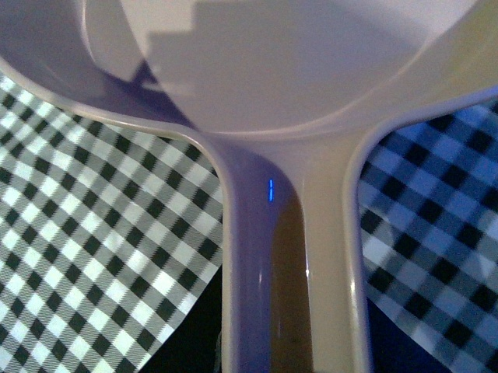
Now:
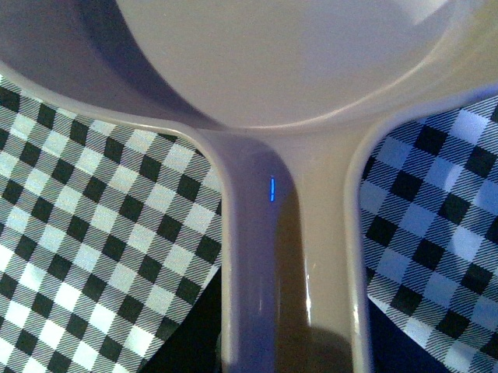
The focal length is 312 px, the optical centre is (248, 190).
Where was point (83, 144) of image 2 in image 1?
[176, 189]
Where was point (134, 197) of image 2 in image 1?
[211, 240]
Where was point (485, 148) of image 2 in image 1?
out of view
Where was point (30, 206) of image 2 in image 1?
[124, 232]
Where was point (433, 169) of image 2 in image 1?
[469, 261]
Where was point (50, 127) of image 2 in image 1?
[151, 171]
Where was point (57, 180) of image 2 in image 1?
[149, 214]
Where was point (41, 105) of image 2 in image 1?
[147, 152]
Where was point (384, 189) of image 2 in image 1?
[425, 270]
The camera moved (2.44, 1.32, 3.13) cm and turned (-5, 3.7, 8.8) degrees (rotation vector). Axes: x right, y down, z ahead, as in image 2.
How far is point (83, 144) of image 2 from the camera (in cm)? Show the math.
Same point in image 1: (176, 189)
Lens distortion: small
Corrected for the turn = (176, 189) rotated by (5, -3.7, -8.8) degrees = (153, 174)
Shift in x = 153 - 83 = 70 px
Pixels from centre = 153 - 248 = -95 px
Depth = (focal length * move right - pixels from centre * move ahead) / shift = (312 * 2.44 - (-95) * 3.13) / 70 = (761.28 - (-297.35)) / 70 = 1058.63 / 70 = 15.1 cm
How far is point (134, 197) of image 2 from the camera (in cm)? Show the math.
Same point in image 1: (211, 240)
Lens distortion: small
Corrected for the turn = (211, 240) rotated by (5, -3.7, -8.8) degrees = (197, 219)
Shift in x = 197 - 134 = 63 px
Pixels from centre = 197 - 248 = -51 px
Depth = (focal length * move right - pixels from centre * move ahead) / shift = (312 * 2.44 - (-51) * 3.13) / 63 = (761.28 - (-159.63)) / 63 = 920.91 / 63 = 14.6 cm
